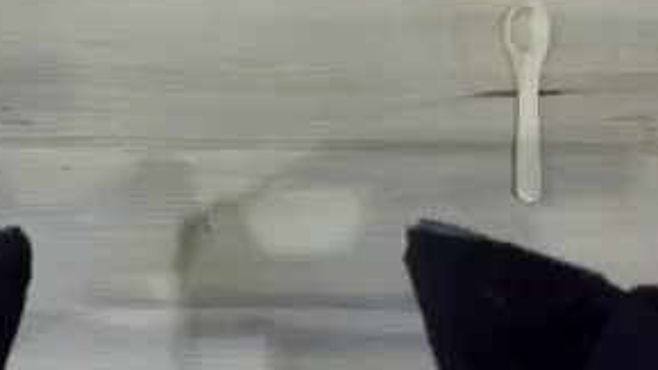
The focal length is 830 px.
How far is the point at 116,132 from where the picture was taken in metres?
0.458

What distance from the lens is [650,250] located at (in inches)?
19.19

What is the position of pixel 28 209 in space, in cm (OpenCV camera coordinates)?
(-17.0, 1.4, 45.2)

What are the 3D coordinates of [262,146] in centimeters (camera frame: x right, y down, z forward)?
(-3.8, -2.2, 46.6)

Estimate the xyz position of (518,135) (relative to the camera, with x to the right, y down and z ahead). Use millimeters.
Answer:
(103, -28, 480)

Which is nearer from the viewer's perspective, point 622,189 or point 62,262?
point 62,262

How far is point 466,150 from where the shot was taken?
1.568ft

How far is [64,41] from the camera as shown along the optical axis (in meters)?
0.455

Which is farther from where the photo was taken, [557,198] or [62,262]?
[557,198]

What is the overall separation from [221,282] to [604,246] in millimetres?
213

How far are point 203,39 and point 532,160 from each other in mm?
195

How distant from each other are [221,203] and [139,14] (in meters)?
0.116

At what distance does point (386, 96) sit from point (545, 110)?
88mm

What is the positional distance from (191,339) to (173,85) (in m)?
0.144

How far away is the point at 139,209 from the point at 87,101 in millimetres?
69

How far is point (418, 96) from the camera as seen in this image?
476mm

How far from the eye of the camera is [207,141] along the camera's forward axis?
0.463 m

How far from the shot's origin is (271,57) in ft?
1.533

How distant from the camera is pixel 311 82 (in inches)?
18.48

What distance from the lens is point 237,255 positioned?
463 millimetres
